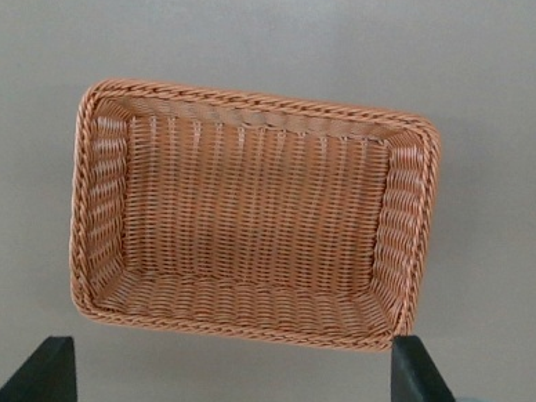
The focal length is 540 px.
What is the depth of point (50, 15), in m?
0.545
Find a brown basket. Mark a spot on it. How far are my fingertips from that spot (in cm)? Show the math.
Where the fingertips would meet: at (234, 348), depth ≈ 16.4 cm
Brown basket: at (238, 214), depth ≈ 57.6 cm
Forward = object depth - fingertip depth = 57.6 - 16.4 = 41.2 cm
Right of the fingertips ≈ -2.2 cm
Down from the fingertips ≈ 1.2 cm
Straight-line distance = √(forward² + right² + down²) = √(41.2² + (-2.2)² + 1.2²) = 41.3 cm
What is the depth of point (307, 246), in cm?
58.2
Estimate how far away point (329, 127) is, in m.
0.540
